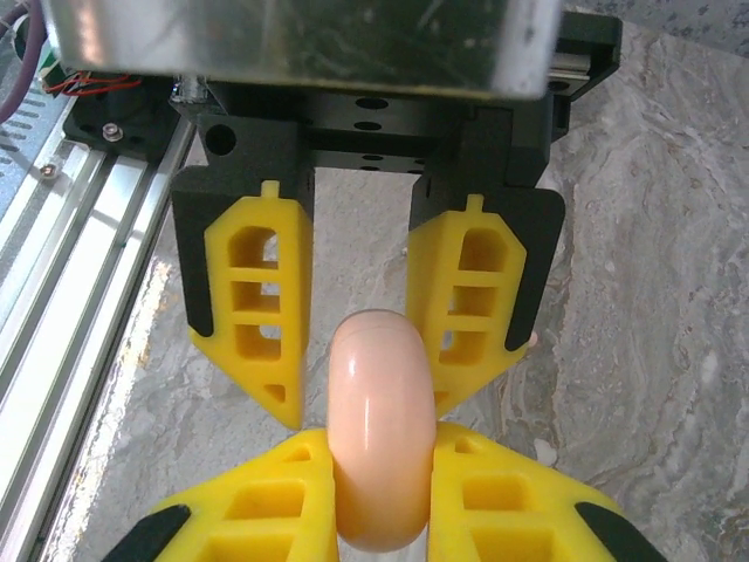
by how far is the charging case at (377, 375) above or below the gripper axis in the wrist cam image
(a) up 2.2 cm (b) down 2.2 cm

a

